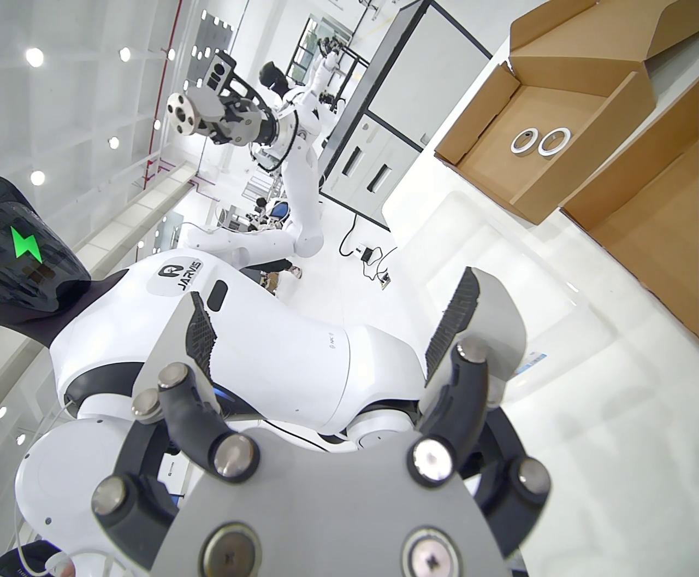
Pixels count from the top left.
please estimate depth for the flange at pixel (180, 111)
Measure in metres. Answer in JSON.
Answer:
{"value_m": 0.360}
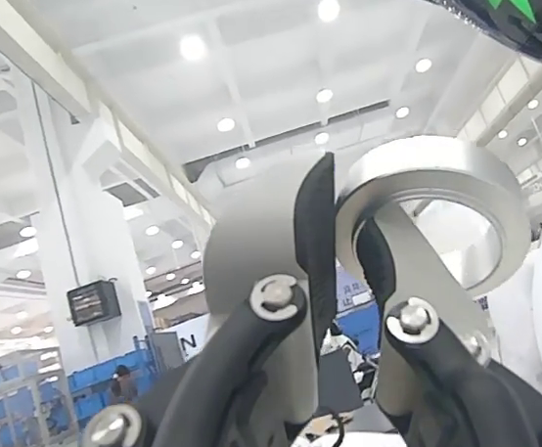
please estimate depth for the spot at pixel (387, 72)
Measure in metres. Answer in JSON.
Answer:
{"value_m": 7.384}
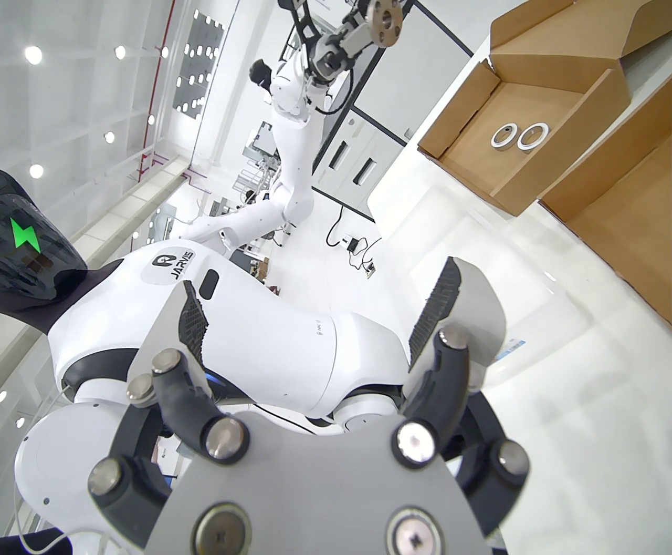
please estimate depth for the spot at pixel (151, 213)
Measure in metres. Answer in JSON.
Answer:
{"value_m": 5.429}
